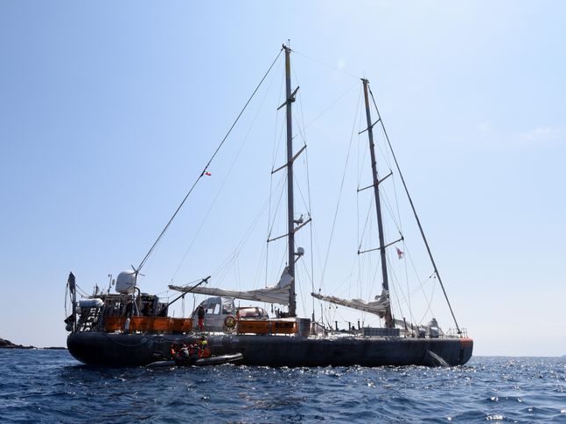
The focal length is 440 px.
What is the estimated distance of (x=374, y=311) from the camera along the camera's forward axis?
37609 millimetres

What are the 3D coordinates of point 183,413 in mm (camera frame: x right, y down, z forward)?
(-3118, 6327, 13890)

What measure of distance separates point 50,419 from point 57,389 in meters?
6.17

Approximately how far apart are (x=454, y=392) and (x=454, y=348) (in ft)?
54.1

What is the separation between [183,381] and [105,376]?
4.83 m

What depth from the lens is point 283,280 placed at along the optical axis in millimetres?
33125

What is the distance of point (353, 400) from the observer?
666 inches

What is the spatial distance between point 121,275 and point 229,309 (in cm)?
795

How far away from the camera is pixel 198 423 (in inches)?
502

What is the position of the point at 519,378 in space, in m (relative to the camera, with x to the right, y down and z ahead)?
(16.62, 11.76, 30.99)

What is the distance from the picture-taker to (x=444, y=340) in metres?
35.0

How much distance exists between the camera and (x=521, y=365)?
67.4 m

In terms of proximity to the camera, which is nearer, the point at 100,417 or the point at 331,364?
the point at 100,417

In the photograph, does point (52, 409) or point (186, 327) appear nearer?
point (52, 409)

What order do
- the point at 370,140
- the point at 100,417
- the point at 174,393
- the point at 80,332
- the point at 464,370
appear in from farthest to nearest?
1. the point at 370,140
2. the point at 464,370
3. the point at 80,332
4. the point at 174,393
5. the point at 100,417

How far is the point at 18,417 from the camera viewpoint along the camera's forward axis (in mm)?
13824

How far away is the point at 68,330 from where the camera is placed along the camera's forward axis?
28575 mm

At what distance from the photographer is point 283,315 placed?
1310 inches

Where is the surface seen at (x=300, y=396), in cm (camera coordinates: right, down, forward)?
(69, 726, 1740)

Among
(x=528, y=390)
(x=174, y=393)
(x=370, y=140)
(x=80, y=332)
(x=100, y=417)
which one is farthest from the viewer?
(x=370, y=140)

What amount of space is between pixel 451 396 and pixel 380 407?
529 centimetres

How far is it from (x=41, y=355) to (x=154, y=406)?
202 ft

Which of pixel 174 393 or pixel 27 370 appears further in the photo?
pixel 27 370
